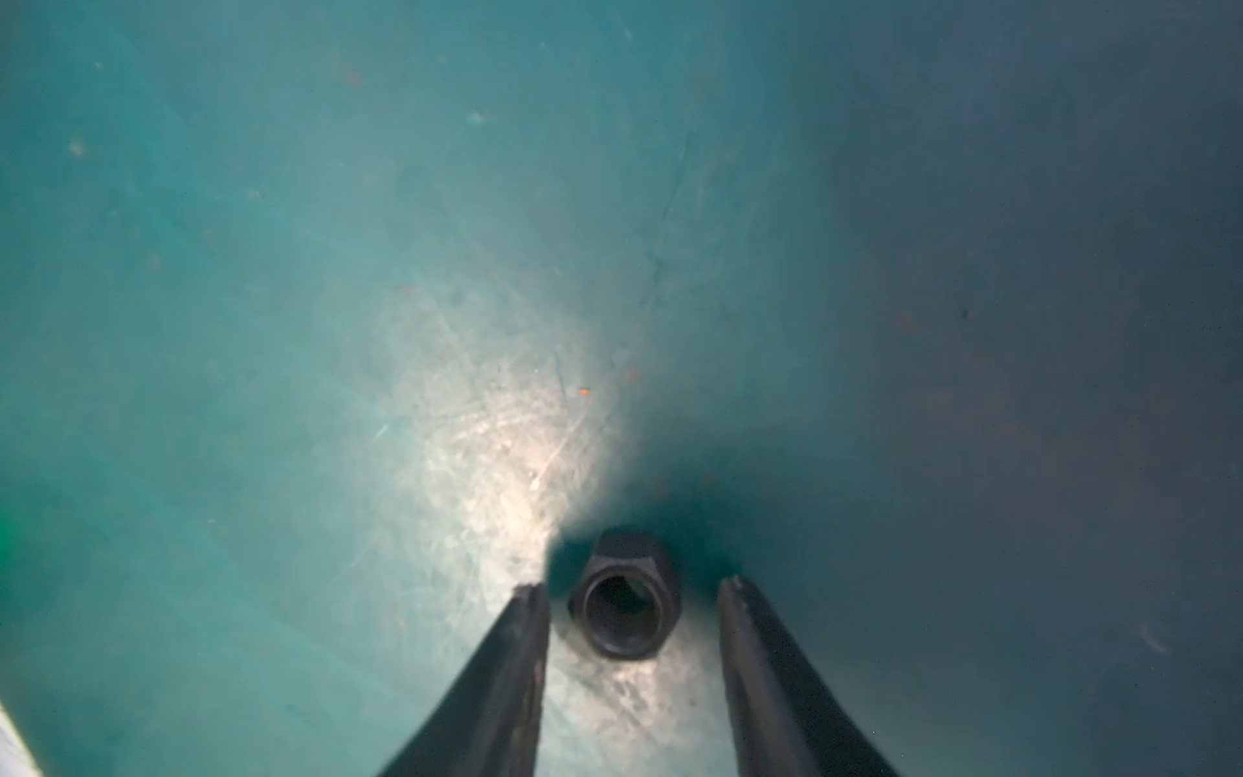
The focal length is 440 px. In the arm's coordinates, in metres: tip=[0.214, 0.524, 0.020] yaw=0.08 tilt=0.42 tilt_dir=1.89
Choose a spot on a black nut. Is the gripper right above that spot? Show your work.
Black nut: pixel (628, 592)
Where the gripper would land: (641, 631)
Gap right in the picture ≈ -0.003 m
Gap up in the picture ≈ 0.008 m
Picture right, in the arm's axes = (cos(yaw), sin(yaw)) = (cos(0.08), sin(0.08)) = (0.997, 0.080)
Picture up, in the arm's axes = (-sin(yaw), cos(yaw)) = (-0.080, 0.997)
Move = gap right × picture right + gap up × picture up = -0.003 × (0.997, 0.080) + 0.008 × (-0.080, 0.997) = (-0.004, 0.008) m
Target = tip + move = (0.214, 0.524) + (-0.004, 0.008) = (0.210, 0.532) m
Length of the move = √((-0.004)² + 0.008²) = 0.009 m
Lined up (within 0.02 m)? 0.009 < 0.02, so yes
